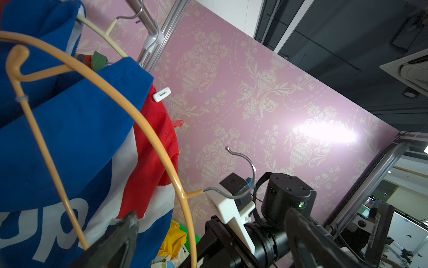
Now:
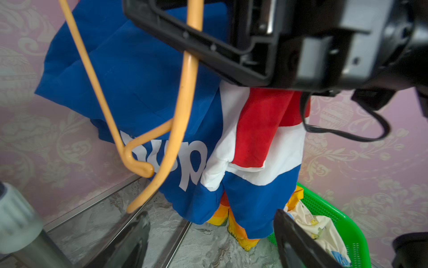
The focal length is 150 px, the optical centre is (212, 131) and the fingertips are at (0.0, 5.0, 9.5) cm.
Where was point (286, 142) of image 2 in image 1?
[161, 196]
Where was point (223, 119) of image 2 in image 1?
[112, 181]
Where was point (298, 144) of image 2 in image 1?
[170, 194]
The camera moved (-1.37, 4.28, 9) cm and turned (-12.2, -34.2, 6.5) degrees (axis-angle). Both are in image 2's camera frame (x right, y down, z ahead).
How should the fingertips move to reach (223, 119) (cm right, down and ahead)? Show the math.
In image 1: (112, 181)
Lens distortion: small, but non-square pixels can throw off triangulation
Depth ≈ 22.1 cm
Right of the camera = (x - centre x) * depth / focal length = (223 - 212) * 22.1 / 150 = 1.6 cm
Down from the camera = (y - centre y) * depth / focal length = (119 - 131) * 22.1 / 150 = -1.8 cm
From the fingertips = (right, down, depth) - fingertips = (1.6, -1.8, 22.1) - (0.0, 5.0, 9.5) = (1.6, -6.8, 12.6) cm
Is that point where the fingertips would close? no
